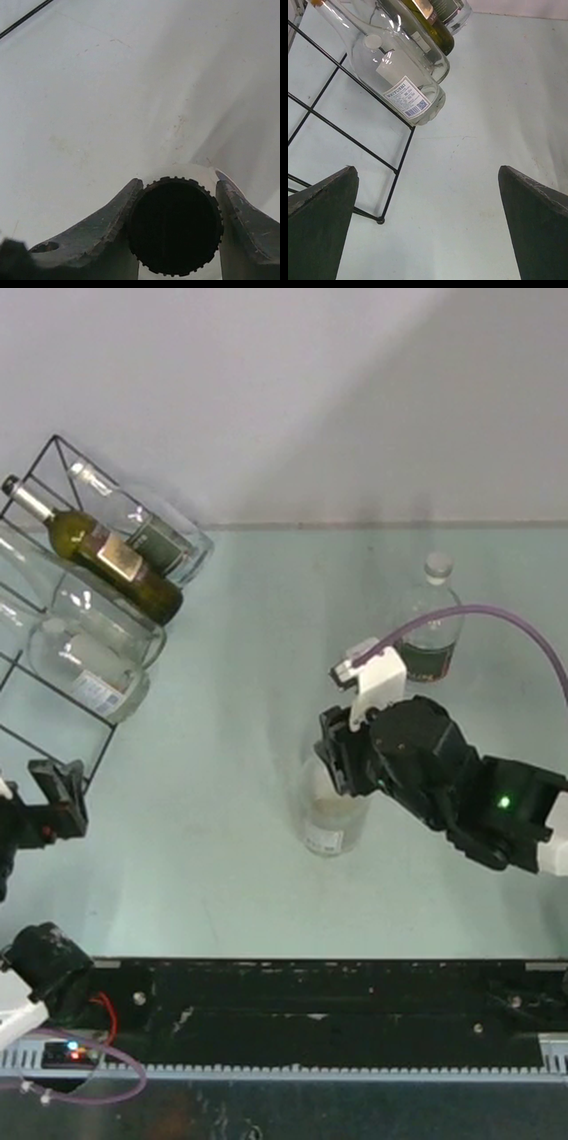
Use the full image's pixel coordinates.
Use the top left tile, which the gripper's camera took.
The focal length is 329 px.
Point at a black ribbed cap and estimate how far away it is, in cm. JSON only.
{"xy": [175, 227], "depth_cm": 9.7}
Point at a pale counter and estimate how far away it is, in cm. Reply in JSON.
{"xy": [84, 79], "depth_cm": 39.4}
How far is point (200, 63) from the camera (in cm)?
38.7
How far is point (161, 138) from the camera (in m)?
0.366
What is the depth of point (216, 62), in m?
0.385
